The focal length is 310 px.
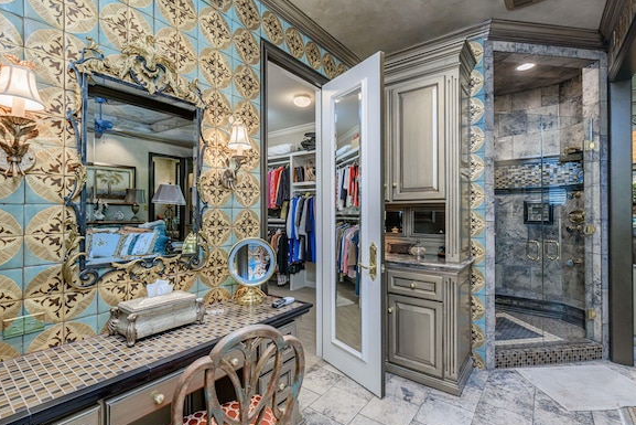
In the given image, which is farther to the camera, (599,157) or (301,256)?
(301,256)

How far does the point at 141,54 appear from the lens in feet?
4.86

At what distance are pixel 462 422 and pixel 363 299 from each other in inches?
36.1

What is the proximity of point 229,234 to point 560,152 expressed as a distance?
10.8 feet

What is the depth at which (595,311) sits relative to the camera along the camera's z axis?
8.69 feet

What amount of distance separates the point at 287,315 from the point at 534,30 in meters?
2.97

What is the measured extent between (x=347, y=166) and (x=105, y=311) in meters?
1.75

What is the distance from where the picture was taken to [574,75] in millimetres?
3202

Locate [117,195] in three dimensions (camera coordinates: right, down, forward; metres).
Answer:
(-0.91, -0.07, 1.41)

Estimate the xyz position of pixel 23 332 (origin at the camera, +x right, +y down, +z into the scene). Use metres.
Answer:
(-1.09, 0.45, 1.15)

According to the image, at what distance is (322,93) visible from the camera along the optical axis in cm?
266

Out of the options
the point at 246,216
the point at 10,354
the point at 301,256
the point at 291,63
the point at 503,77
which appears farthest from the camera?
the point at 301,256

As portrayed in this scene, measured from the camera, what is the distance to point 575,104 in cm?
321

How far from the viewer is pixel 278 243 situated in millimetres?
4519

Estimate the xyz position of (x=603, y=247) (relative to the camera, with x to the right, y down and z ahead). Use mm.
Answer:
(2421, 301, 2594)

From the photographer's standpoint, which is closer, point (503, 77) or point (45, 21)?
point (45, 21)

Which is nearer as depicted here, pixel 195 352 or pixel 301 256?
pixel 195 352

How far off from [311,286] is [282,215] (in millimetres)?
1281

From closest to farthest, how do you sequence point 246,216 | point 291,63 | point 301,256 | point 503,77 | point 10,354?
point 10,354, point 246,216, point 291,63, point 503,77, point 301,256

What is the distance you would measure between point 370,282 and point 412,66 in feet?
5.43

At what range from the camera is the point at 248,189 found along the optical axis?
77.9 inches

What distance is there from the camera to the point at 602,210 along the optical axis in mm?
2605

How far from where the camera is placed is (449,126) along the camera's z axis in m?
2.25
